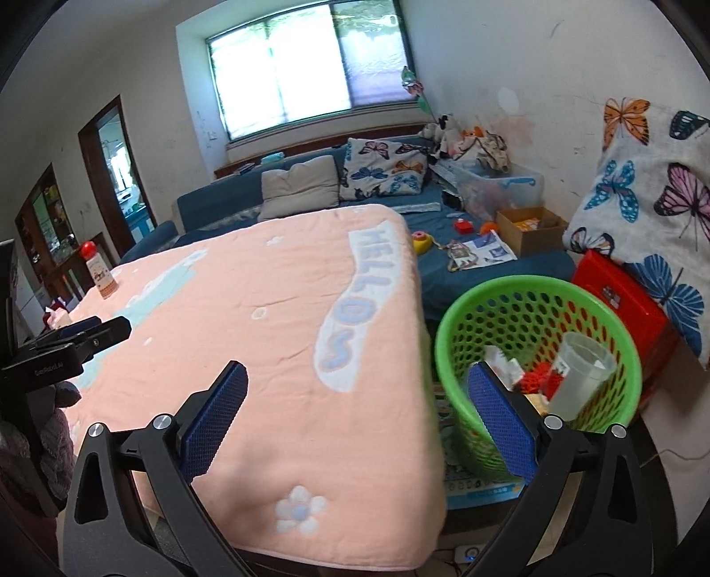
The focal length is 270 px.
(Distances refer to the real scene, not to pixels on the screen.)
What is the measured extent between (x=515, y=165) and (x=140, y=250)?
8.202ft

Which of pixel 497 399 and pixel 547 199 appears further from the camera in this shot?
pixel 547 199

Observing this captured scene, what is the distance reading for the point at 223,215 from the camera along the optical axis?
81.01 inches

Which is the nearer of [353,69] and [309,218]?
[309,218]

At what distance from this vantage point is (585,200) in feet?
1.78

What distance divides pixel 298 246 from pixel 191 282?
0.846ft

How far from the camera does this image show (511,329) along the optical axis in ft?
1.27

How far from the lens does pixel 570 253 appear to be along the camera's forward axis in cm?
83.0

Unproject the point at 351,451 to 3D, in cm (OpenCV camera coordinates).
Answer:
(-0.5, 13.9, 20.0)

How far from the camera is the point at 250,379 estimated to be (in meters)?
0.28

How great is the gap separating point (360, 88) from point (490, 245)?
2.28m

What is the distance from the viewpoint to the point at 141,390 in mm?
281

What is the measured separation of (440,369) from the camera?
25.8 cm

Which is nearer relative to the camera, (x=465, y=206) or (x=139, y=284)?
(x=139, y=284)

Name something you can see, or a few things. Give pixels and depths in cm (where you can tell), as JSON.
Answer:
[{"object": "blue sofa", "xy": [487, 266], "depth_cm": 88.7}, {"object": "cardboard box", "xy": [527, 229]}, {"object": "clear plastic cup", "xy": [576, 377]}, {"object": "green perforated basket", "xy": [456, 351]}, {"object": "red crate", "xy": [621, 302]}]

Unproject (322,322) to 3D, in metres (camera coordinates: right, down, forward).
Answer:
(-0.045, 0.046, 0.348)

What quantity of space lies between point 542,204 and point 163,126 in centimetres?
289.8

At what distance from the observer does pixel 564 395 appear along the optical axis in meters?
0.24
